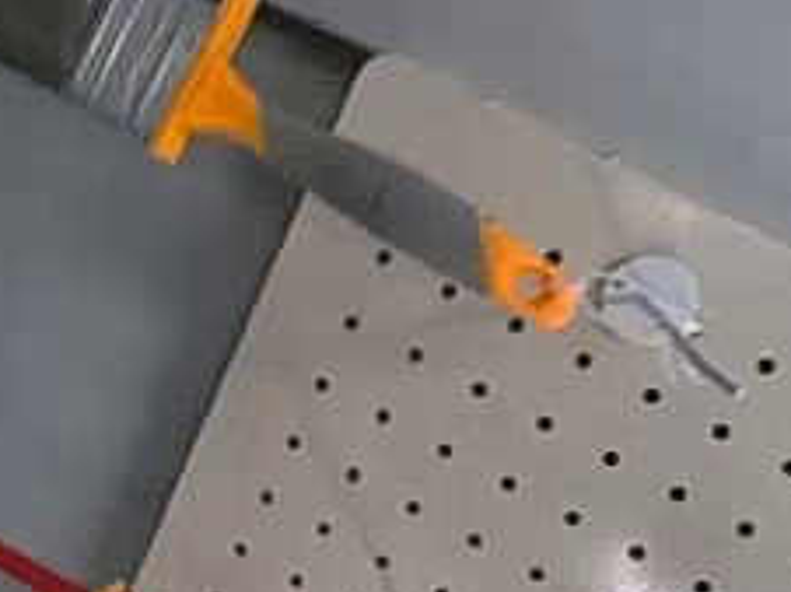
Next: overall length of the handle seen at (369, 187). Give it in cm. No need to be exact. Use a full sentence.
Taking its longest dimension, the handle seen at (369, 187) measures about 11 centimeters.
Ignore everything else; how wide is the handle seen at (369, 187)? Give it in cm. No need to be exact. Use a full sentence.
To grasp the handle seen at (369, 187), the gripper must open about 2 centimeters.
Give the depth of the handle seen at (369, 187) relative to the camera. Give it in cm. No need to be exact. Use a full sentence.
The image puts the handle seen at (369, 187) at a depth of 23 centimeters.
